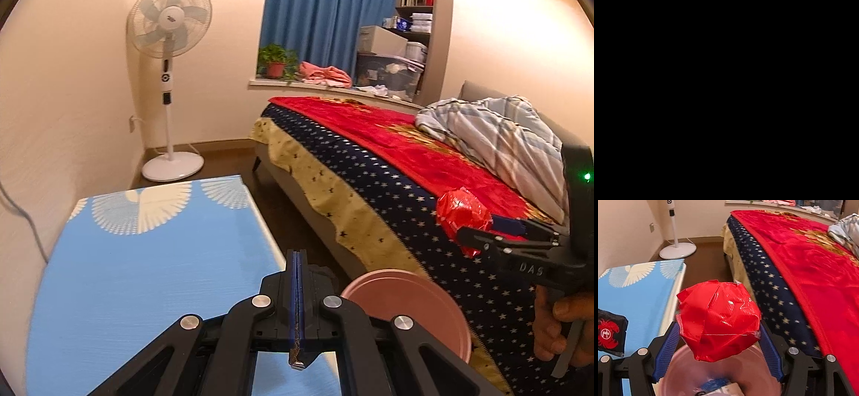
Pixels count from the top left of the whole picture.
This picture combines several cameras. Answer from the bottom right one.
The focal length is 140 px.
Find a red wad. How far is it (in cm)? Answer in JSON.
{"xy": [717, 320], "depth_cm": 11.2}
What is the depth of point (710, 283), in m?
0.130
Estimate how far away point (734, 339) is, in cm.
10.7
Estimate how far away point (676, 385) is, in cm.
27.7
